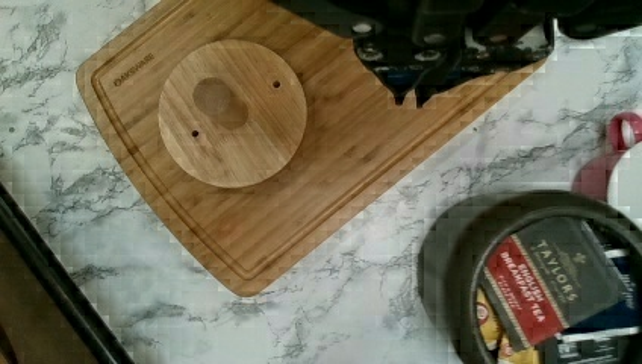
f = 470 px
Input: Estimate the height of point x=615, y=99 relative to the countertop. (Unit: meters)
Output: 0.000 m
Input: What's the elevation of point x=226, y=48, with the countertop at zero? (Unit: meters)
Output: 0.046 m
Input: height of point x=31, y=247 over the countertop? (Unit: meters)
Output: 0.082 m
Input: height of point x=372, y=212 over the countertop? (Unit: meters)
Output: 0.000 m
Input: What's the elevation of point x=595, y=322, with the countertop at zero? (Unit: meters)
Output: 0.129 m
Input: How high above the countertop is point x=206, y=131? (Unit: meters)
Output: 0.045 m
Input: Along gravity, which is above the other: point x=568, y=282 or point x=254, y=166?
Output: point x=568, y=282
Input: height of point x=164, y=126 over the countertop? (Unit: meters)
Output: 0.045 m
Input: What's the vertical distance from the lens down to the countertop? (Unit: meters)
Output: 0.481 m
